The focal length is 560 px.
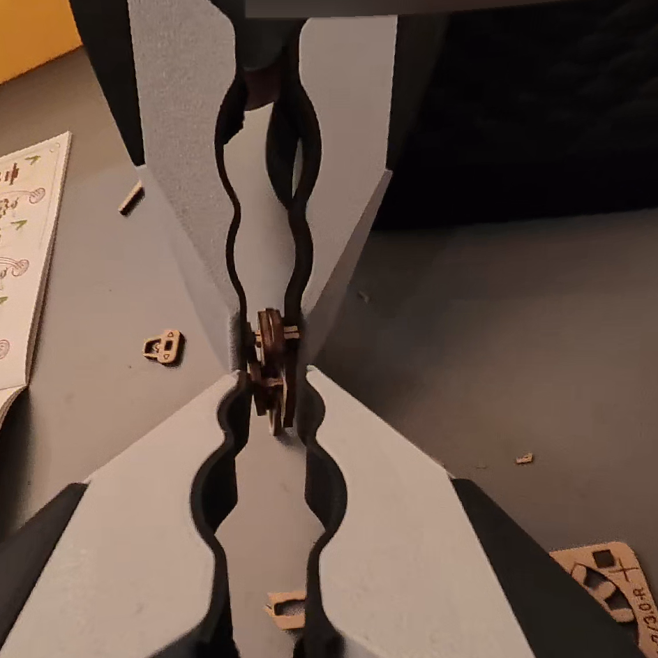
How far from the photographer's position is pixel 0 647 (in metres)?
0.059

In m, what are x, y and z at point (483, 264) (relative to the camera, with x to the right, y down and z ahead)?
(0.051, -0.019, 0.203)

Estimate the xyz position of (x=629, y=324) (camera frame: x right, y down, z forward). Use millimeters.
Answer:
(88, 1, 179)

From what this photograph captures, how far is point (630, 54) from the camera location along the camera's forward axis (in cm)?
20.8

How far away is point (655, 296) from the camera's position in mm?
182

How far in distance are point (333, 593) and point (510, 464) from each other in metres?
0.106

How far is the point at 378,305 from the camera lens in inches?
8.07

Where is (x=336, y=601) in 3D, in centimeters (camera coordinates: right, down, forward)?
(0.1, 3.6, 7.0)

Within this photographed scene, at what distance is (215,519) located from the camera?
0.099m

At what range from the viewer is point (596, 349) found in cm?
17.7

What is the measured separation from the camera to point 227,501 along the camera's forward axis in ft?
0.342

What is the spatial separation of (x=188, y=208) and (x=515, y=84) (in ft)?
0.420

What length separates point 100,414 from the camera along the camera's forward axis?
21.0 centimetres

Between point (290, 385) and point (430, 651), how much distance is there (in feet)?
0.313

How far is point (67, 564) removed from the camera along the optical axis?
7.2cm
